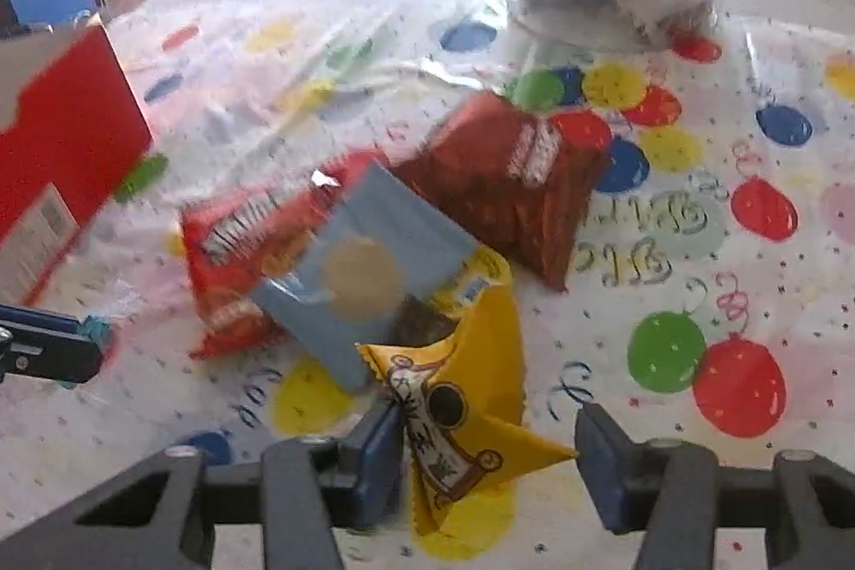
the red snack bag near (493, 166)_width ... 8.3 centimeters
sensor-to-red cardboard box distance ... 27.6 centimeters
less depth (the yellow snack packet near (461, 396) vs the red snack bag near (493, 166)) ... the yellow snack packet
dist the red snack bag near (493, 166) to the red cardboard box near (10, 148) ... 28.9 centimeters
